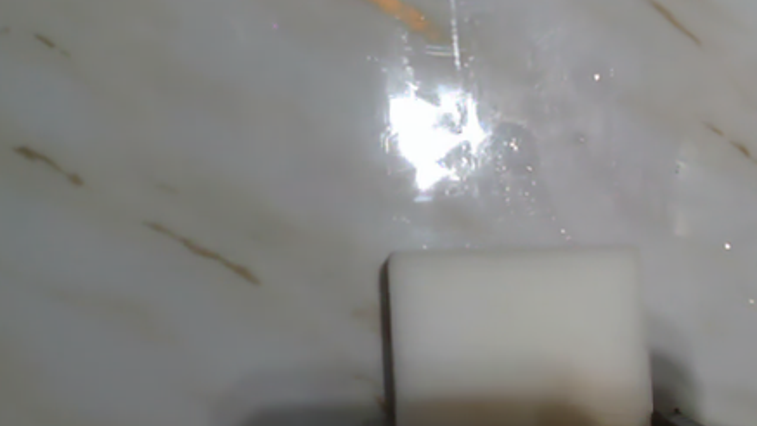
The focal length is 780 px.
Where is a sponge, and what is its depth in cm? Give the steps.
Pixel: (520, 357)
Opposite edges: (393, 371), (648, 366)
Size in the image = √((648 - 393)² + (371 - 366)²) = 255 px
Actual size ≈ 6.8 cm
Distance = focal length × actual size / size in the image = 780 × 6.8 / 255 = 20.8 cm
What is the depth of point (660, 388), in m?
0.235
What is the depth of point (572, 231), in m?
0.237
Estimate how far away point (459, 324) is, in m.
0.208
